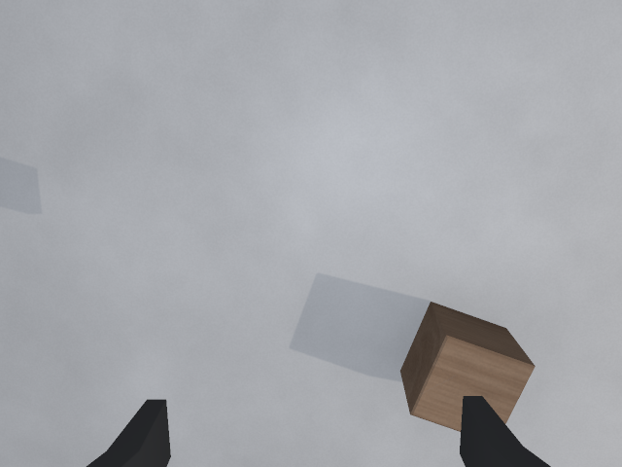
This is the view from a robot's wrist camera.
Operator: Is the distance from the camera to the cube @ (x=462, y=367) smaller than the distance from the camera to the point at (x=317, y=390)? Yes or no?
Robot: Yes
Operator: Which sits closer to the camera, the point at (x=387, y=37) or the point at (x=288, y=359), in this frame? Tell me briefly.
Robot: The point at (x=387, y=37) sits closer.
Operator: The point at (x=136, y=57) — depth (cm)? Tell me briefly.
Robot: The point at (x=136, y=57) sits about 18.9 cm away.
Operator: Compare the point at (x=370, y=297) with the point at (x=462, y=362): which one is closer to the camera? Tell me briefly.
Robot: Looks like the point at (x=462, y=362).
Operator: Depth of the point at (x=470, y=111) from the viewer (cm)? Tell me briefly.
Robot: I'd say 18.7 cm.
